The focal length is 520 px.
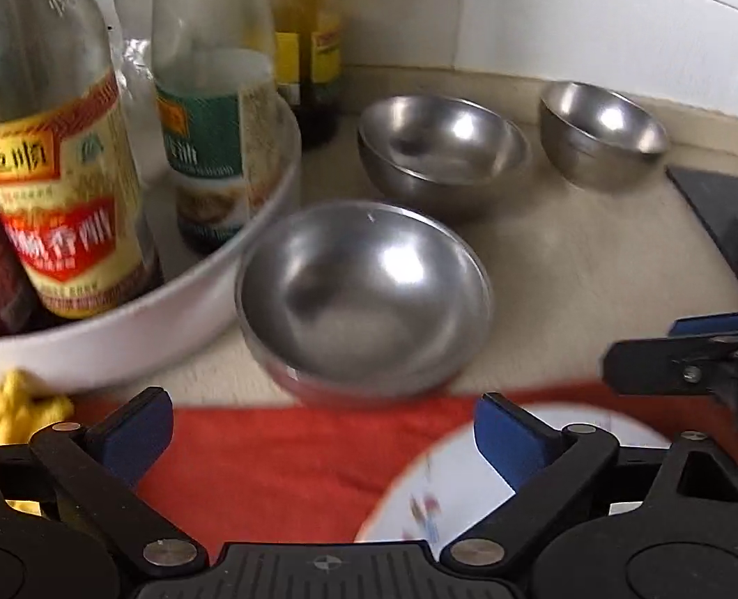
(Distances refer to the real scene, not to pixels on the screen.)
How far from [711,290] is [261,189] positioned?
0.326 m

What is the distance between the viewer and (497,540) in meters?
0.066

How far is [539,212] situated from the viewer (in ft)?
1.215

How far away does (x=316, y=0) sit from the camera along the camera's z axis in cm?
31.2

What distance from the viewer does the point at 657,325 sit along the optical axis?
1.002ft

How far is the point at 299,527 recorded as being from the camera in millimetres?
207

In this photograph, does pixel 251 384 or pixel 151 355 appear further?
pixel 251 384

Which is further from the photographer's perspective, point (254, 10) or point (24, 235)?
point (254, 10)

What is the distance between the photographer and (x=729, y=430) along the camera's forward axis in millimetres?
245

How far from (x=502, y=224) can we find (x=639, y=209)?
137 millimetres

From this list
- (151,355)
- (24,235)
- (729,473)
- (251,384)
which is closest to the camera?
(729,473)

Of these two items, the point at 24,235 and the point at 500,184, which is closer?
the point at 24,235

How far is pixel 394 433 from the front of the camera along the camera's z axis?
0.241m

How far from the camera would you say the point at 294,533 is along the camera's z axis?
205mm

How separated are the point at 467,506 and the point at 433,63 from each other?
0.375m

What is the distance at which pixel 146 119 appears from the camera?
0.278 m

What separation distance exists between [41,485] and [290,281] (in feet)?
0.581

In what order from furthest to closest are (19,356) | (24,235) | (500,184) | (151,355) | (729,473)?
(500,184) > (151,355) > (19,356) > (24,235) > (729,473)

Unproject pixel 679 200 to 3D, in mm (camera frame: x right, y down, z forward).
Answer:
(284, -85, 407)

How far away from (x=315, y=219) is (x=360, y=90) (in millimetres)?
221

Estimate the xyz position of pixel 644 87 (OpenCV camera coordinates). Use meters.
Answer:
(0.286, -0.212, 0.450)

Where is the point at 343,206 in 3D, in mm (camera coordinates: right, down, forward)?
(-13, -48, 268)

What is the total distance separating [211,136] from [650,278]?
0.302 meters
